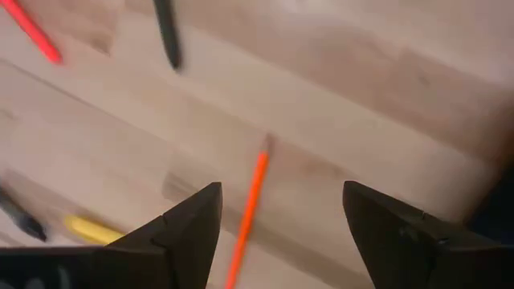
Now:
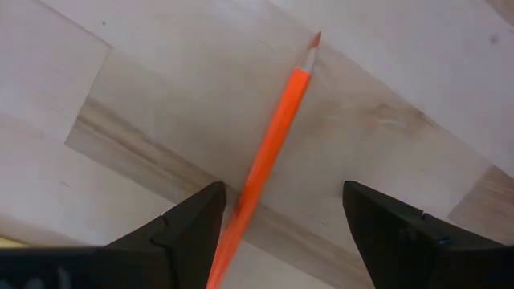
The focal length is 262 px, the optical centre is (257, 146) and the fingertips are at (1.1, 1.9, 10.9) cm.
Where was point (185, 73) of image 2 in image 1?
[210, 157]
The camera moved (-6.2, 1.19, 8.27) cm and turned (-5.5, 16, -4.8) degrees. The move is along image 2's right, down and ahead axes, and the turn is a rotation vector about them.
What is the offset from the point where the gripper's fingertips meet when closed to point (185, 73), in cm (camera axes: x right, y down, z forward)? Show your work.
Match in image 1: (210, 157)
Lens distortion: small
With the camera's turn undone = (210, 157) rotated by (5.5, -16, 4.8) degrees = (128, 124)
Parallax in x = 128 - 185 = -57 px
Pixels from centre = 128 - 257 = -129 px
Depth = (focal length · move right - pixels from centre · move ahead) / parallax = (262 · (-6.2) - (-129) · 8.27) / (-57) = (-1624.4 - (-1066.83)) / (-57) = -557.57 / (-57) = 9.8 cm
Right of the camera = (x - centre x) · depth / focal length = (185 - 257) · 9.8 / 262 = -2.7 cm
Down from the camera = (y - centre y) · depth / focal length = (73 - 146) · 9.8 / 262 = -2.7 cm
From the fingertips = (right, down, depth) - fingertips = (-2.7, -2.7, 9.8) - (1.1, 1.9, 10.9) = (-3.8, -4.6, -1.1) cm
Would closing now pinch that exact spot? no
